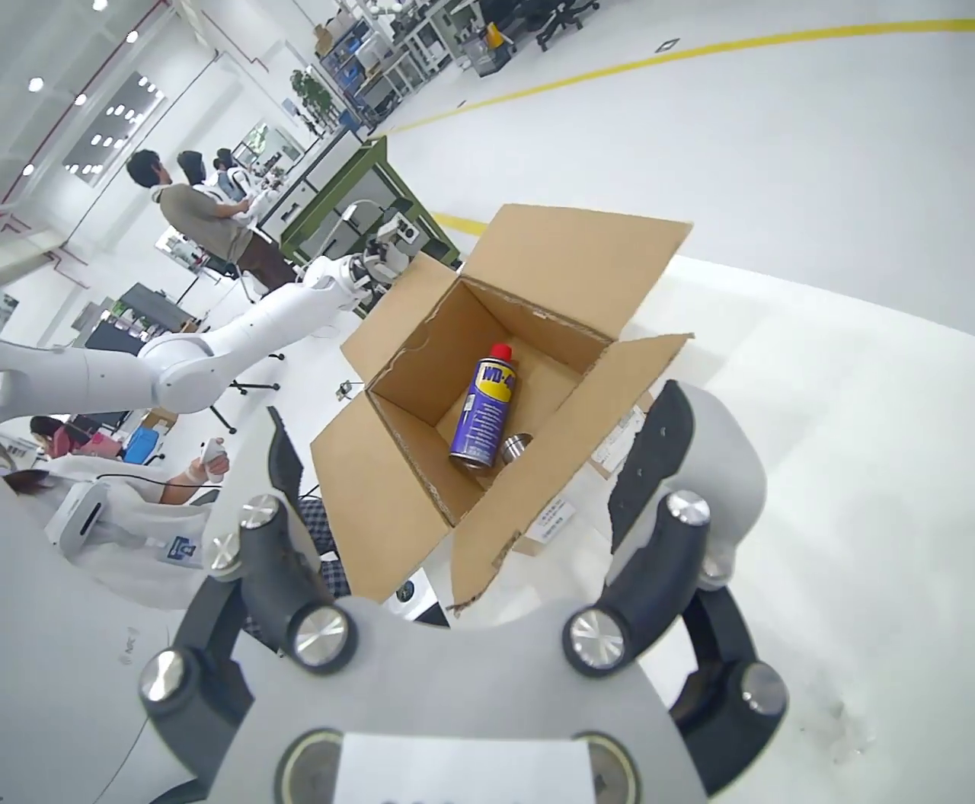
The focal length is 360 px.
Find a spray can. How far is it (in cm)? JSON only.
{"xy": [484, 413], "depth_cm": 52.8}
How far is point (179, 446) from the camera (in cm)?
333.9
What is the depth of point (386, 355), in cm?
57.4
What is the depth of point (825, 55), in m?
1.305
